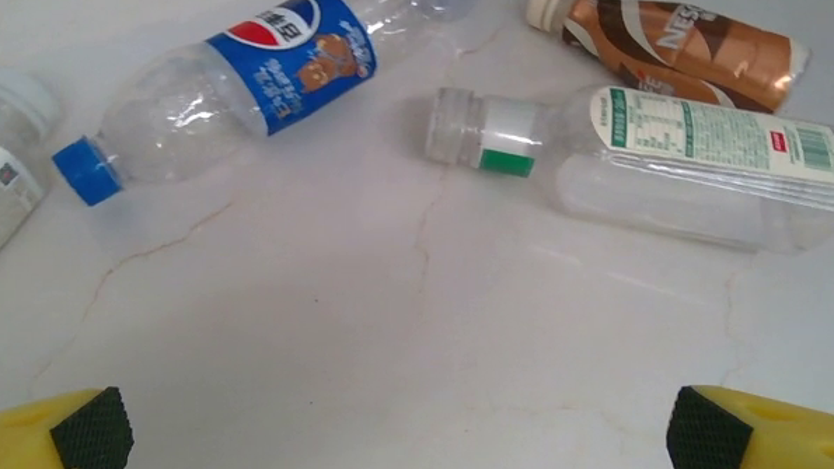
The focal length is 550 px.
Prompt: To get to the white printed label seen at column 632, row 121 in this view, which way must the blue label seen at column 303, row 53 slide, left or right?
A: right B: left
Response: A

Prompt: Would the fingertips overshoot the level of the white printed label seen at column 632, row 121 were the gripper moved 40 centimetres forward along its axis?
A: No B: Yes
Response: B

